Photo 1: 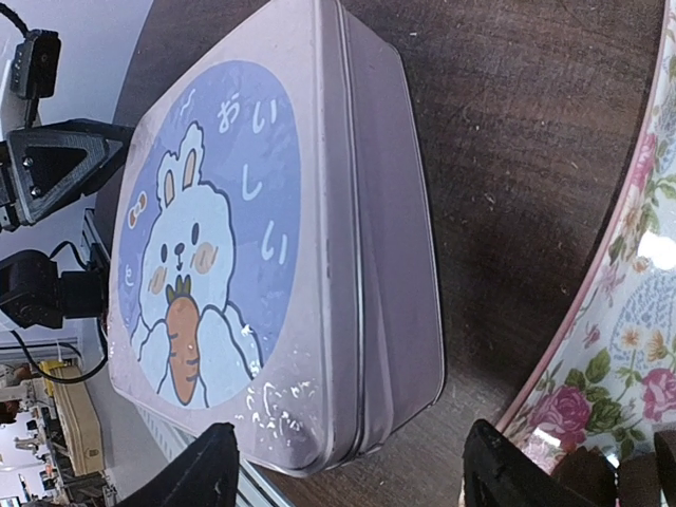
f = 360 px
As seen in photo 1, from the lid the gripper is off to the right.
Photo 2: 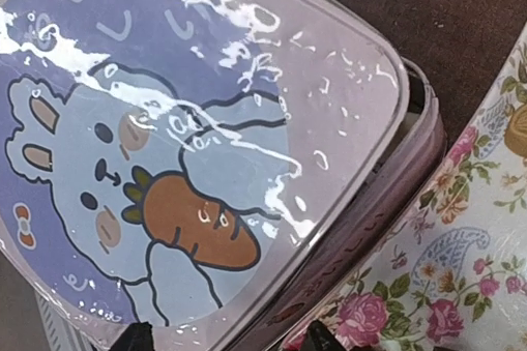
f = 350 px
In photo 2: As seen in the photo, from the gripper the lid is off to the left.
